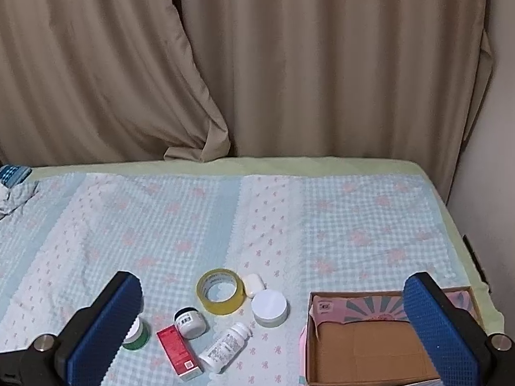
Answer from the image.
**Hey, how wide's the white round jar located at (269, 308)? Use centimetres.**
7.5 centimetres

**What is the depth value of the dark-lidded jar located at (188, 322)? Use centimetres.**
53.2 centimetres

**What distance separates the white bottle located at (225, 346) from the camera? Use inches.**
19.9 inches

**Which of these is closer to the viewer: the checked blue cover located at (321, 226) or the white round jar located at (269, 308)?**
the white round jar

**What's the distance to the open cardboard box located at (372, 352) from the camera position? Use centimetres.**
49.4 centimetres

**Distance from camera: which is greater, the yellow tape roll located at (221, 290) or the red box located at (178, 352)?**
the yellow tape roll

